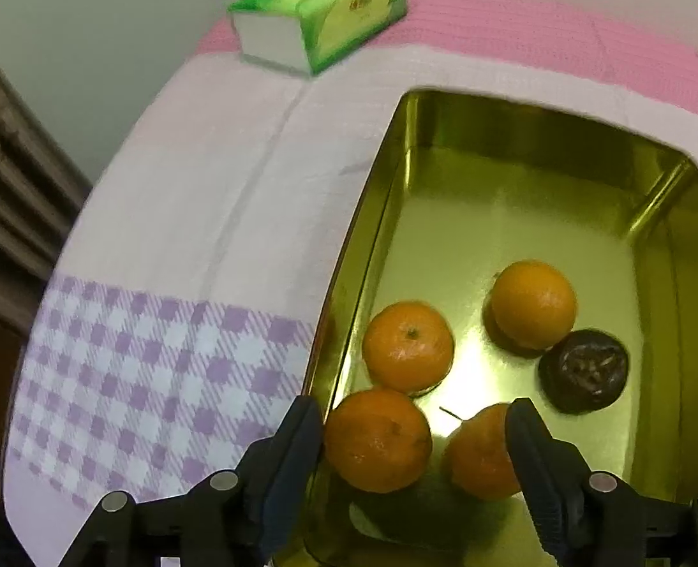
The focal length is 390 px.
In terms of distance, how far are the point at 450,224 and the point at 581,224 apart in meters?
0.078

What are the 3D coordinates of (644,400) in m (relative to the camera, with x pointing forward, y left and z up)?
(0.146, -0.144, -0.057)

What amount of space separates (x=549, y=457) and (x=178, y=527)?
8.5cm

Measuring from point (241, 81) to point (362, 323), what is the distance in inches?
9.69

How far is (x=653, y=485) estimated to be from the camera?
127 mm

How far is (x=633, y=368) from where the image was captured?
0.155m

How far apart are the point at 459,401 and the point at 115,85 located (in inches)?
30.15

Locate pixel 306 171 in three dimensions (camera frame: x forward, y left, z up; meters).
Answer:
(0.235, 0.027, 0.068)

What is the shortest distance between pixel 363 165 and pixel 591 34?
0.299 meters

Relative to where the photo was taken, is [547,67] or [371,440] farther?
[547,67]

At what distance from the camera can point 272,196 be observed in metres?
0.230

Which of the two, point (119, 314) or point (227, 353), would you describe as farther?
point (119, 314)

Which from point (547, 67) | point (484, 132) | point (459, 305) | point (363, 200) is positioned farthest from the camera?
point (547, 67)

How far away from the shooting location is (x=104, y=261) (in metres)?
0.235

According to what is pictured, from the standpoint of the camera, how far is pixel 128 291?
0.720 ft

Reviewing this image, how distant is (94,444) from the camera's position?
0.182 metres

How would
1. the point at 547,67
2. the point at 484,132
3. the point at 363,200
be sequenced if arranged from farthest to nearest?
the point at 547,67, the point at 484,132, the point at 363,200

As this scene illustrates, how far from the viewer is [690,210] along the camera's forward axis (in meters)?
0.154

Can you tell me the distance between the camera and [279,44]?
27.3cm

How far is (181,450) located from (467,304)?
16.1cm

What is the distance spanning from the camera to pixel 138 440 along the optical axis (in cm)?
17.9

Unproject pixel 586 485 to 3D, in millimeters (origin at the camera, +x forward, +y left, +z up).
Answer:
(64, -49, -43)

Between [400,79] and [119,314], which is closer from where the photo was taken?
[119,314]
